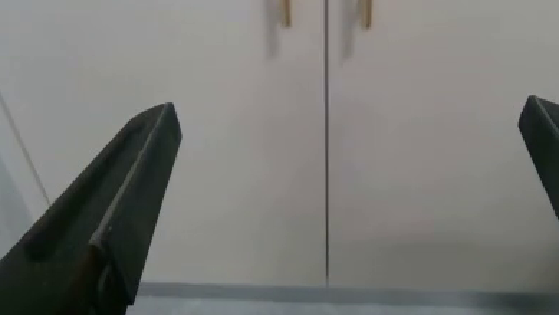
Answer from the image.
Checking: how far is the surface at (505, 249) from my camera right now, in mm? A rough figure will do.
Around 674mm
camera to the surface at (16, 48) distance pls
(in mm) A rough figure will do.
Around 553mm
I want to know how far the surface at (515, 13) is from the surface at (16, 48). (in mm) A rough figure will do.
Around 550mm
Is the surface at (282, 252) nearer the camera than the surface at (515, 13) is?
Nope
For the surface at (480, 206) and the surface at (283, 55), whose distance to the camera is larger?
The surface at (480, 206)
how far is the surface at (480, 206) from the surface at (283, 55) in real life
(in mm) A rough figure will do.
Around 343mm
distance the surface at (118, 95) and the surface at (282, 252)
(in mm) A rough figure will do.
Around 333mm
